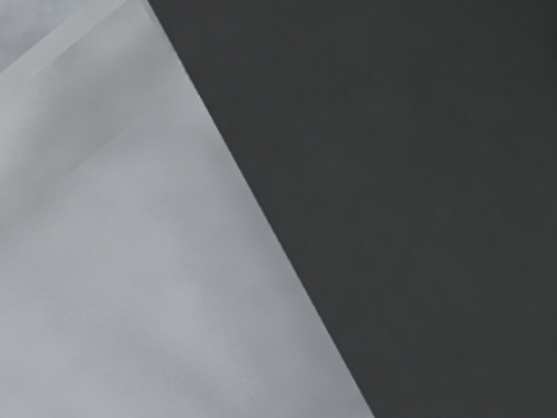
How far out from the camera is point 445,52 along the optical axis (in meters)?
0.444

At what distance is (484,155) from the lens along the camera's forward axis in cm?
43.1

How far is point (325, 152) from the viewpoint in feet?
1.448

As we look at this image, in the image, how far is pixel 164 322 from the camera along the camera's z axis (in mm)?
986

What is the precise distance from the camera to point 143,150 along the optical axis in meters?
1.031

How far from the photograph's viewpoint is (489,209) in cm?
42.5

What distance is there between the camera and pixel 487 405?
1.333 ft
